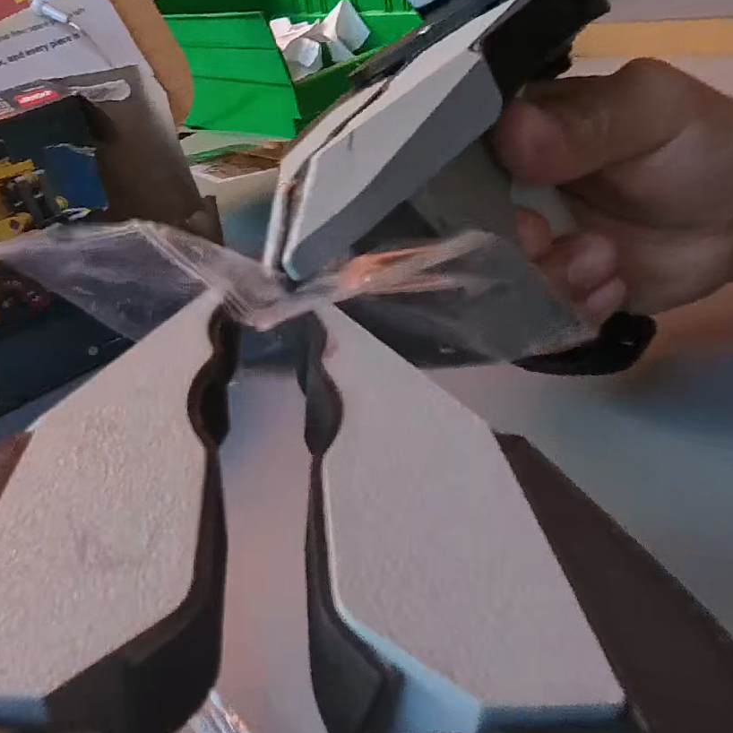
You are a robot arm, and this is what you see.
Camera-to-spot at (571,347) range?
(A) 125 millimetres
(B) 238 millimetres
=> (B)
Camera-to-spot at (703,668) range?
(A) 128 millimetres
(B) 72 millimetres
(C) 228 millimetres
(D) 406 millimetres
=> (B)
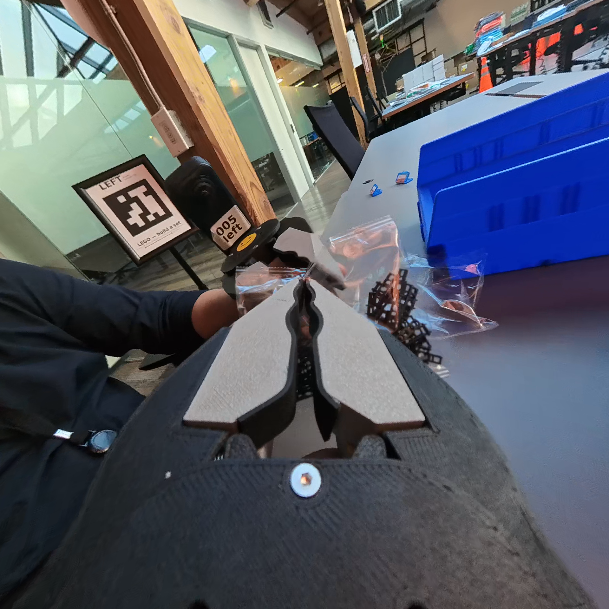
Camera-to-spot at (28,46) range?
(A) 1581 millimetres
(B) 3245 millimetres
=> (A)
Camera-to-spot at (605,513) range?
(A) 114 millimetres
(B) 67 millimetres
=> (A)
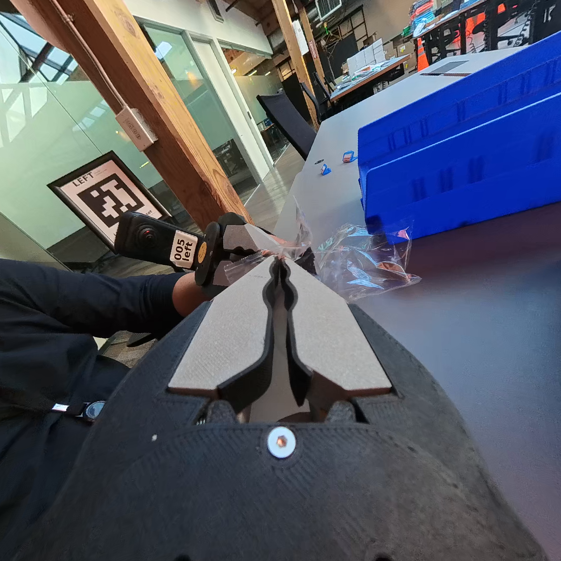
Camera-to-spot at (281,229) range?
(A) 487 millimetres
(B) 274 millimetres
(C) 154 millimetres
(D) 864 millimetres
=> (A)
Camera-to-spot at (344,485) range?
(A) 93 millimetres
(B) 21 millimetres
(C) 44 millimetres
=> (C)
